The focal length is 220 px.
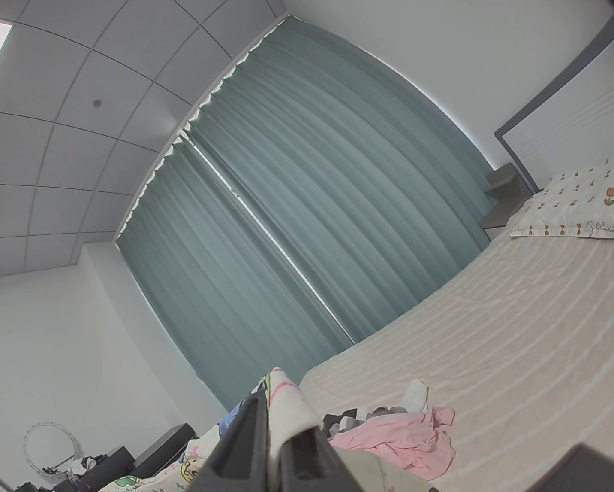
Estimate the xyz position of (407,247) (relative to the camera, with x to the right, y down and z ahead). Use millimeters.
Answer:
(709, -1, 1543)

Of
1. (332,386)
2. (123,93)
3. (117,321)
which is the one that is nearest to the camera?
(332,386)

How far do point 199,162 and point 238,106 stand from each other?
25.14 inches

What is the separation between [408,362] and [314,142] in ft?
5.106

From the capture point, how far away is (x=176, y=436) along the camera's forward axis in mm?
1348

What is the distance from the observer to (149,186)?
6.897 ft

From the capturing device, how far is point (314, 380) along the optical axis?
1247 mm

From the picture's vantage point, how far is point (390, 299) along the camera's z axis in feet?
5.133

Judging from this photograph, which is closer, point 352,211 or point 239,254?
point 352,211

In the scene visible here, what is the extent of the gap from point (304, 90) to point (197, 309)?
2.212 metres

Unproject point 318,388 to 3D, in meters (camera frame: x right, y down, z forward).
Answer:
(0.089, 0.792, 1.102)

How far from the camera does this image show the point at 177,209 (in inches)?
78.70

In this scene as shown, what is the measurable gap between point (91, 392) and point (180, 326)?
118.3 centimetres

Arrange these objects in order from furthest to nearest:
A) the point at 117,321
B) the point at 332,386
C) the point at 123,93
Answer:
1. the point at 117,321
2. the point at 123,93
3. the point at 332,386

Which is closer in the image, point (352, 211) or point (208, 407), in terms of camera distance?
point (352, 211)

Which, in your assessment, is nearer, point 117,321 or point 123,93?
point 123,93

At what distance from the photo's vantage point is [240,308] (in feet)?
6.058

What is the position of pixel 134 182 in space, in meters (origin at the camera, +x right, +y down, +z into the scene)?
(-1.859, -0.772, 1.983)

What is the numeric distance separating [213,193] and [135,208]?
4.005 feet

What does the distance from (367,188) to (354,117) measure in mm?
555

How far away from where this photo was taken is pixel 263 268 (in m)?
1.789

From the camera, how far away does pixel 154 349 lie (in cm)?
180.3

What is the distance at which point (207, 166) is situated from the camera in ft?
6.222
